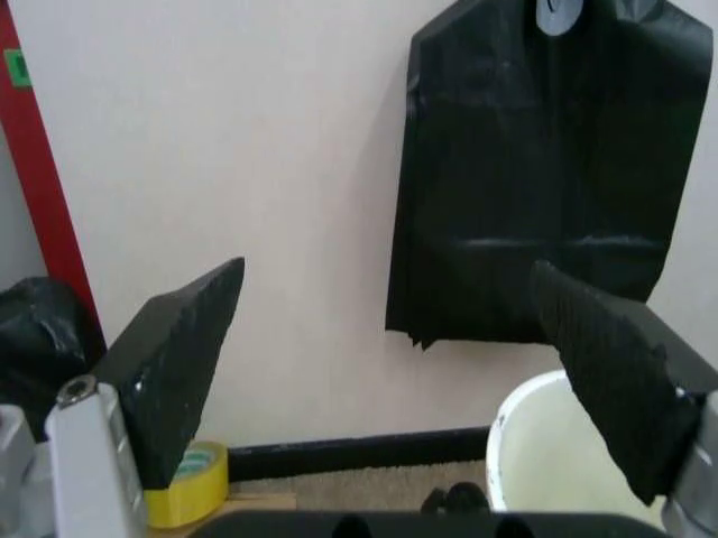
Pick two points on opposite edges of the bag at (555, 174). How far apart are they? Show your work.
Real span: about 31.3 cm
Edges: (401, 161), (684, 186)
Span in the image = sqrt((684 - 401)^2 + (186 - 161)^2) = 284 px
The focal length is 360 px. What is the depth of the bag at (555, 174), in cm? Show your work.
Distance = focal length * real span / span in the image = 360 * 31.3 / 284 = 39.7 cm
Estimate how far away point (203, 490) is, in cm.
50.8
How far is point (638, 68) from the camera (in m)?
0.373
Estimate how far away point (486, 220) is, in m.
0.438
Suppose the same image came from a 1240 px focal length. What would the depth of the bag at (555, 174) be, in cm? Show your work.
Distance = focal length * real span / span in the image = 1240 * 31.3 / 284 = 136.7 cm
